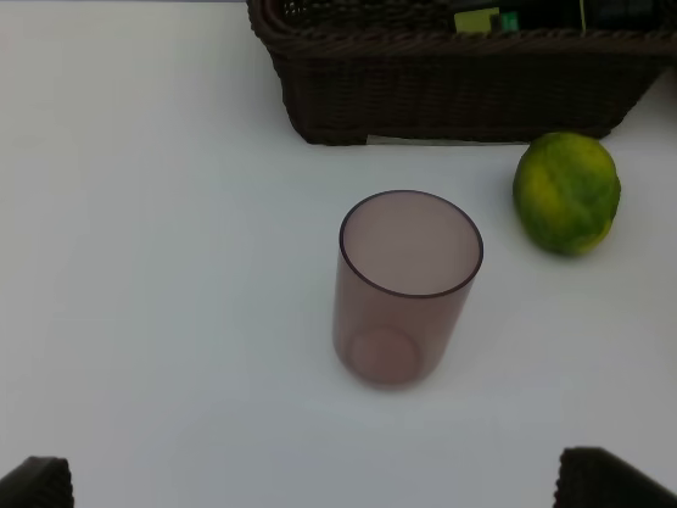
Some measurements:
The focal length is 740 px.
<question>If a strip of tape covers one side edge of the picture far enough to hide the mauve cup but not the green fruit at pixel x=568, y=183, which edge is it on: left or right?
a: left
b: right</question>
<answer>a: left</answer>
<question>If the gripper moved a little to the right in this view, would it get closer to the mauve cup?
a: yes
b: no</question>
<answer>a: yes</answer>
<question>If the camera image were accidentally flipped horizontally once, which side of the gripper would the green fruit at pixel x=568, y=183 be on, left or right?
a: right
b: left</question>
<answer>b: left</answer>
